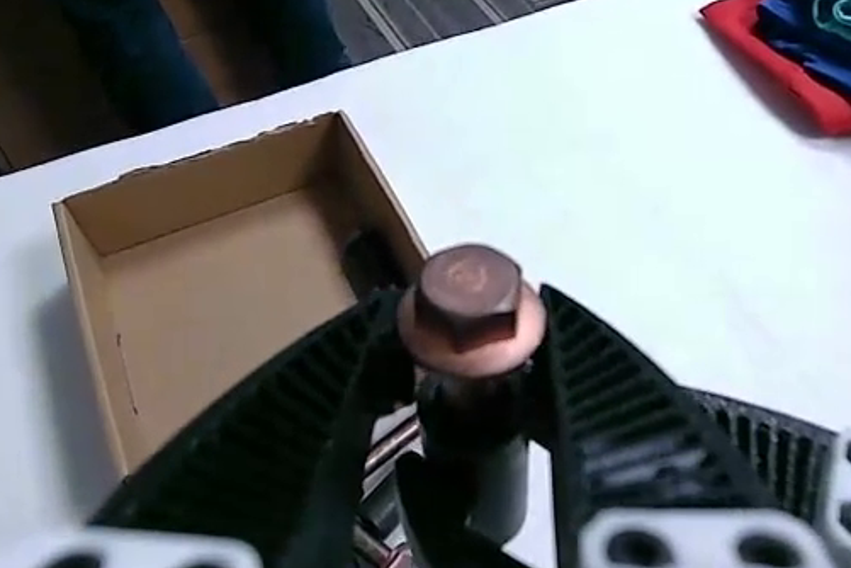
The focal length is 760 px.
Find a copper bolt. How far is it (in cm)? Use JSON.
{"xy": [471, 322], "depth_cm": 11.1}
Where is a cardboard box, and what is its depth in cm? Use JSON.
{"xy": [206, 257], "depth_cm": 42.7}
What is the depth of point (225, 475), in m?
0.09
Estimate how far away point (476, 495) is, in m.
0.13
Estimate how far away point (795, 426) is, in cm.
12.8
